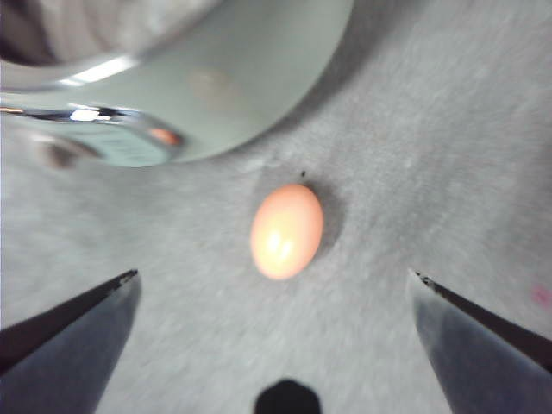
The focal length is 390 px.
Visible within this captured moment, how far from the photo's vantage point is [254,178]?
0.904 feet

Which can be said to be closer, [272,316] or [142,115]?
[142,115]

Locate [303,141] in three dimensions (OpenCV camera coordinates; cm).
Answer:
(1.4, -4.5, 27.0)

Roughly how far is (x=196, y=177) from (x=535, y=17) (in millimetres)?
247

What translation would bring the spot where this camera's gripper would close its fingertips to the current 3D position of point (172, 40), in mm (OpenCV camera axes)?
(-43, -90, 19)

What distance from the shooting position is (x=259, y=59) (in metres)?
0.187

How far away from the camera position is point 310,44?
0.212 m

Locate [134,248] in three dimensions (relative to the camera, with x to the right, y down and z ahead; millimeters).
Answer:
(-111, 32, 290)

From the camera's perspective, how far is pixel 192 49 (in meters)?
0.159

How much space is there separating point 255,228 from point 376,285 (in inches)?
3.32

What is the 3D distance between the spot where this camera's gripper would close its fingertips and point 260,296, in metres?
0.134

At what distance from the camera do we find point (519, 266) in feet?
0.744

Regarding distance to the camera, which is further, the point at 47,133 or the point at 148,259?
the point at 148,259

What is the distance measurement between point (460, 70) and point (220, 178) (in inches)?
6.91

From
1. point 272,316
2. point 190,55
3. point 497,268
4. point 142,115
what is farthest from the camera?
point 272,316

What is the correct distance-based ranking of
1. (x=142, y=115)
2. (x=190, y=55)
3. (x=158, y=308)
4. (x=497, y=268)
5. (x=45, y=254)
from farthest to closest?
(x=45, y=254)
(x=158, y=308)
(x=497, y=268)
(x=142, y=115)
(x=190, y=55)

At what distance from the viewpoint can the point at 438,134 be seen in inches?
9.77

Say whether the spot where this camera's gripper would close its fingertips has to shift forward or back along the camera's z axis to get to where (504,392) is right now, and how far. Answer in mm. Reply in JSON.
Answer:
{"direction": "back", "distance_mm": 45}

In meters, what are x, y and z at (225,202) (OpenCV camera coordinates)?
(-0.041, -0.003, 0.279)

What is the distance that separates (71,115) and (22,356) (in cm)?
13.4

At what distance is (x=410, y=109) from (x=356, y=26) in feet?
0.237

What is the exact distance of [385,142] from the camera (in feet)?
0.839

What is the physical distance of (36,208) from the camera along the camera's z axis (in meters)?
0.316

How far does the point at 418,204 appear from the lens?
0.805ft

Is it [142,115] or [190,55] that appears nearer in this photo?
[190,55]

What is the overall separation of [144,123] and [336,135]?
129mm

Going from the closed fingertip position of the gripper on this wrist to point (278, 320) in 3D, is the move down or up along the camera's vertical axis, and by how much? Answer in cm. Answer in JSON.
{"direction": "down", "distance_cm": 5.0}
